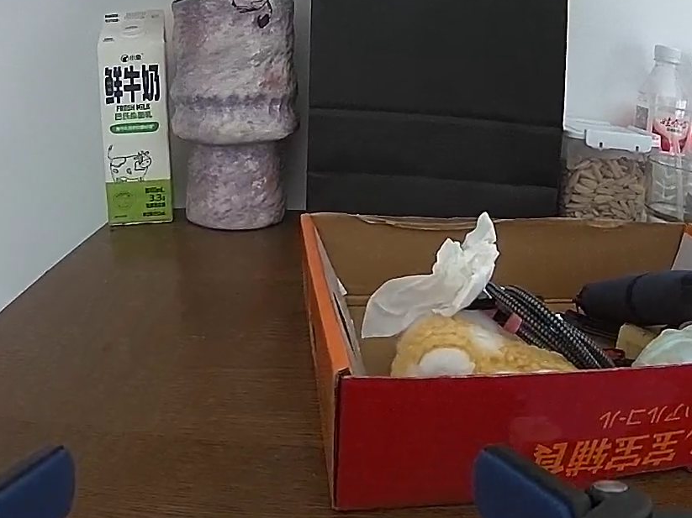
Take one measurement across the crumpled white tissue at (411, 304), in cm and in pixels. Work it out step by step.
True size ≈ 9.0 cm
Edges: (363, 339), (497, 244)
Apparent size = sqrt((497 - 363)^2 + (339 - 244)^2) = 164 px
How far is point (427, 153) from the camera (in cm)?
59.1
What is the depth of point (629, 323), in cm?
37.3
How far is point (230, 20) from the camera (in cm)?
55.5
